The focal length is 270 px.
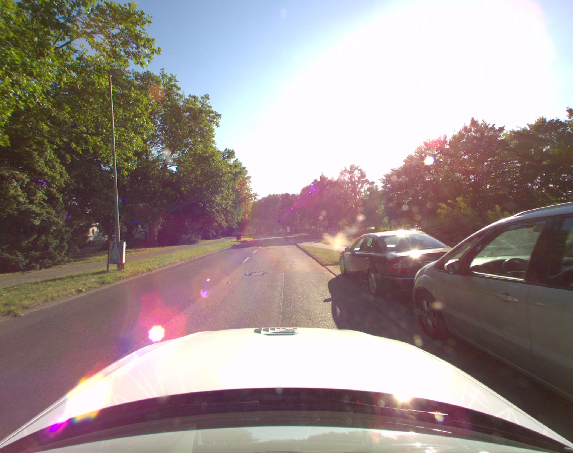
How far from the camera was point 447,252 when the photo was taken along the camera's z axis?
351 centimetres

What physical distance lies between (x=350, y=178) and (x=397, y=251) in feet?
231

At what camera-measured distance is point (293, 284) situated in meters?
7.66

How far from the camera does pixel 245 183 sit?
56349 mm

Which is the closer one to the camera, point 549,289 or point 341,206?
point 549,289

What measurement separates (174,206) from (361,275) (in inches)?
1253

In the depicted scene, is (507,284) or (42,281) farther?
(42,281)

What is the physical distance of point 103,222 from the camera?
2215 cm

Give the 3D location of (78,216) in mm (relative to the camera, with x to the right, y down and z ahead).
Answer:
(-13557, -654, 16466)

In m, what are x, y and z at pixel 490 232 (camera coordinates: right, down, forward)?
(2.11, 0.06, 2.89)

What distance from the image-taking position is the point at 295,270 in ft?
33.8

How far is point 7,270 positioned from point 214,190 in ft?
66.9

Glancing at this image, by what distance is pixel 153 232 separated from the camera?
91.8 ft

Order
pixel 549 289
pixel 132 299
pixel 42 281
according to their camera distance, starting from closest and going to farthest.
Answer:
pixel 549 289
pixel 132 299
pixel 42 281

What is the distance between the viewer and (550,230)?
2.30 metres

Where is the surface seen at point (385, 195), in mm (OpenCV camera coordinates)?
(11258, -3567, 31204)

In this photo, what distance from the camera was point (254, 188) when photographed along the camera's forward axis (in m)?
57.2

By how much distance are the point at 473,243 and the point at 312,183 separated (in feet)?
179

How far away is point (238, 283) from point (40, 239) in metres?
12.9

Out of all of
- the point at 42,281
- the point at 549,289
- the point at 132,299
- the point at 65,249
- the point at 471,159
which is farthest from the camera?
the point at 471,159

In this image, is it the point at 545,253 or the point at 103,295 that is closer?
the point at 545,253

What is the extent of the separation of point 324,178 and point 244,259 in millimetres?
43136

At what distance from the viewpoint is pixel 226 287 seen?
7.36 meters
